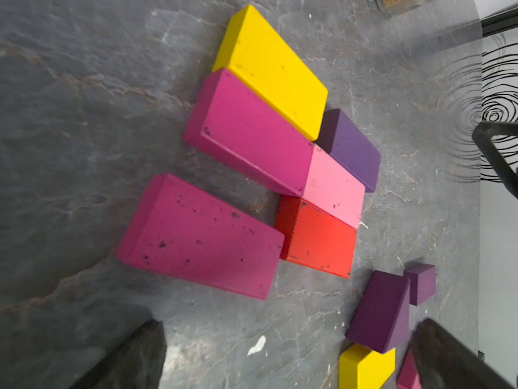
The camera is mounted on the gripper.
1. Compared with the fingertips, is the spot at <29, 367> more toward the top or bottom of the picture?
Bottom
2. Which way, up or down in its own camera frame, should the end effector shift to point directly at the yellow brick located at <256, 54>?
Up
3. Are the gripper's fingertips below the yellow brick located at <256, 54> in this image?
Yes
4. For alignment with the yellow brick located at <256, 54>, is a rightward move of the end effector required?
No
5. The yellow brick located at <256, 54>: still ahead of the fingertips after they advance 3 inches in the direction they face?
No
